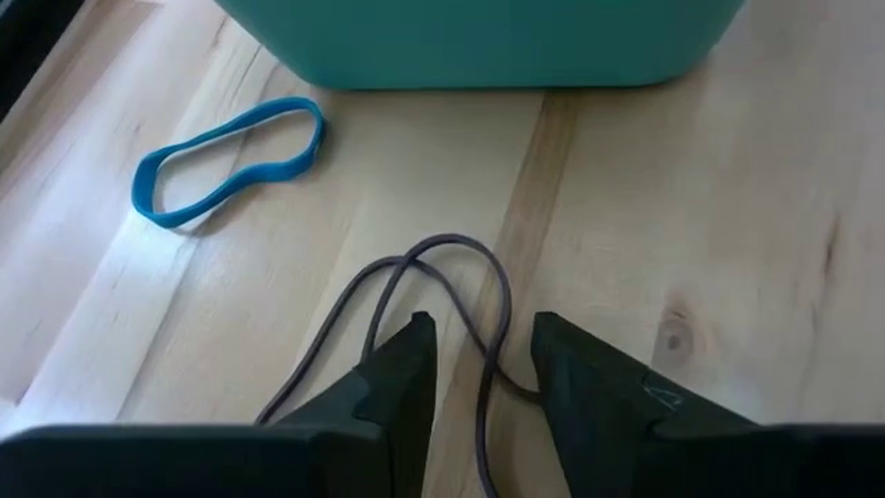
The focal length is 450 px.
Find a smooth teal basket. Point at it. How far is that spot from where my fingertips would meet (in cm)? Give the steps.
Where the fingertips would meet: at (488, 331), depth ≈ 11.0 cm
Smooth teal basket: at (354, 43), depth ≈ 11.8 cm
Forward = object depth - fingertip depth = 11.8 - 11.0 = 0.8 cm
Right of the fingertips ≈ -3.4 cm
Down from the fingertips ≈ -7.5 cm
Total distance = sqrt(forward^2 + right^2 + down^2) = sqrt(0.8^2 + (-3.4)^2 + (-7.5)^2) = 8.3 cm
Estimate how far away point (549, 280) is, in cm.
11.5
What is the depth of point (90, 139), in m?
0.177
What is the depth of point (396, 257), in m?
0.126
